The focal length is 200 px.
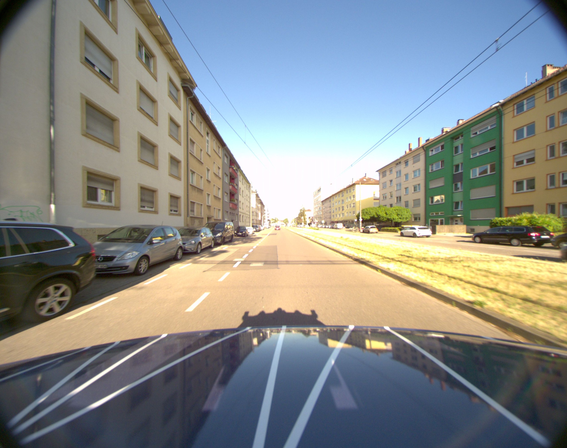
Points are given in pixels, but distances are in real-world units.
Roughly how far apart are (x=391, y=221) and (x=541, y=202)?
26.5 meters

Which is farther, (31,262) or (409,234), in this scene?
(409,234)

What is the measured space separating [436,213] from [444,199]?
3533 mm

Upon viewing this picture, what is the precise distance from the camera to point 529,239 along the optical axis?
1364cm

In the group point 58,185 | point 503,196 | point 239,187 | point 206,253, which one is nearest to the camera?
point 58,185

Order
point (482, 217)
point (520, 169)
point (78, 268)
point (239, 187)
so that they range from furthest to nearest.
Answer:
point (239, 187) > point (482, 217) > point (520, 169) > point (78, 268)

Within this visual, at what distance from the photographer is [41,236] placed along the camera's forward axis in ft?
11.7

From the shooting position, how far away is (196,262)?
30.5 ft

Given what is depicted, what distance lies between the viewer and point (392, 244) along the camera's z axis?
1274 centimetres

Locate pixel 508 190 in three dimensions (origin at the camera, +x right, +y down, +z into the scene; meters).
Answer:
(25.68, -4.05, 22.87)

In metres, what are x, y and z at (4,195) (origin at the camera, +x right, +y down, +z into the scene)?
(-8.75, -0.95, 6.21)

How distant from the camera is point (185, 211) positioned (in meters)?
18.4

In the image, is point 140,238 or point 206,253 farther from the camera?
point 206,253

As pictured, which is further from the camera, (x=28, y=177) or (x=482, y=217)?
(x=482, y=217)

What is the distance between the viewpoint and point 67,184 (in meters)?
8.04

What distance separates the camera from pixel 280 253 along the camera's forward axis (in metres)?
11.4

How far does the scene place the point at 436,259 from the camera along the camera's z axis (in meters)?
7.82

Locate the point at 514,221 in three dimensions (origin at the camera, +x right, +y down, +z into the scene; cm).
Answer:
(2123, -42, 1838)

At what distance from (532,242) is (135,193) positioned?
26.0 meters

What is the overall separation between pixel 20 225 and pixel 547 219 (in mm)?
33190

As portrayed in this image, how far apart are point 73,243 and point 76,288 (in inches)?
35.6

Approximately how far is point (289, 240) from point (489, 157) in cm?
2750

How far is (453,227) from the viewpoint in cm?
2719
